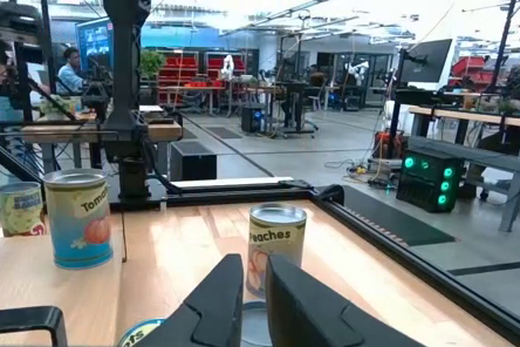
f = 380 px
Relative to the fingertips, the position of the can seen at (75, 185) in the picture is higher.
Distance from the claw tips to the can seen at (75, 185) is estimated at 13 inches.
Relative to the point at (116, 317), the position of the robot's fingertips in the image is higher.
